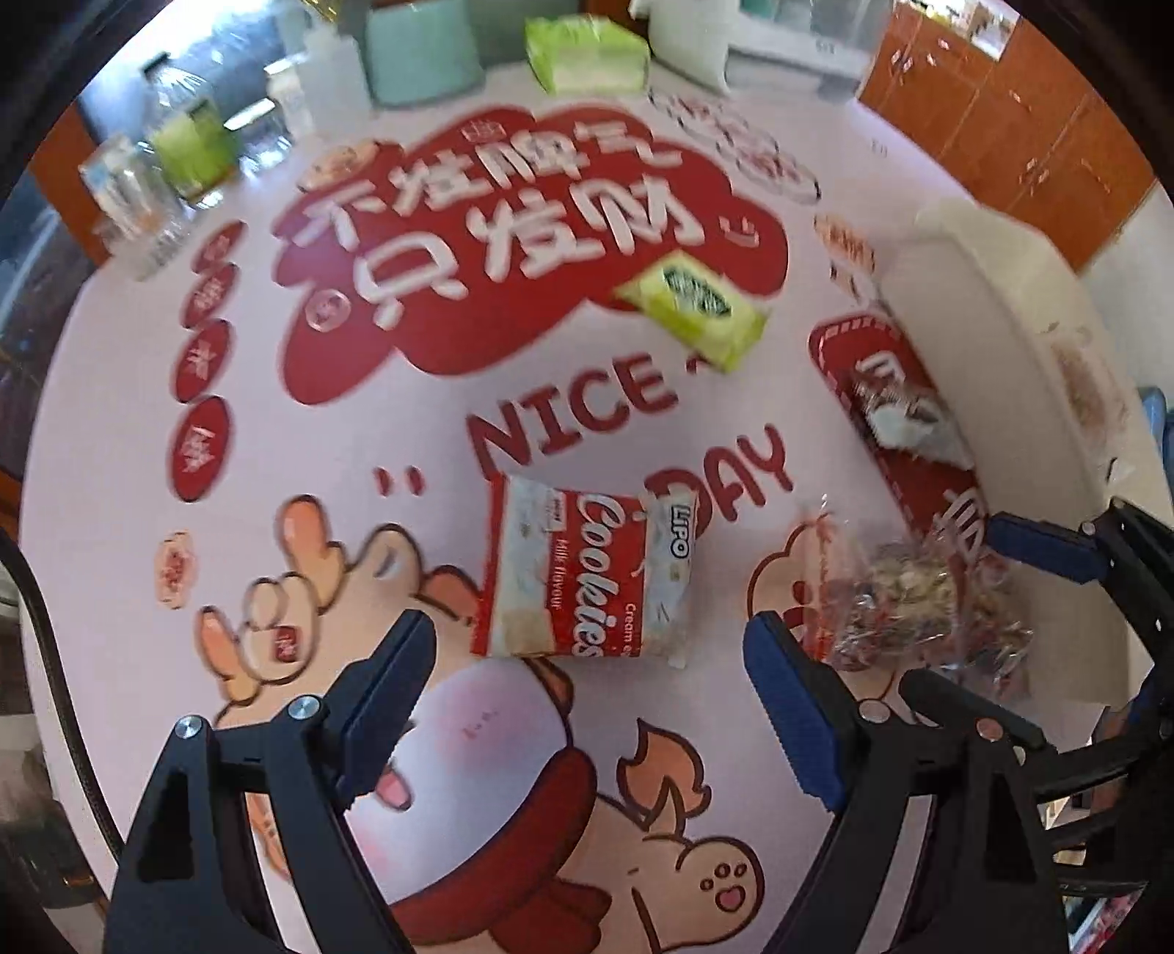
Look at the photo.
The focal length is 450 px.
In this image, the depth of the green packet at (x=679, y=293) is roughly 20 cm.
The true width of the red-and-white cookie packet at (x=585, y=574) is 7 cm.
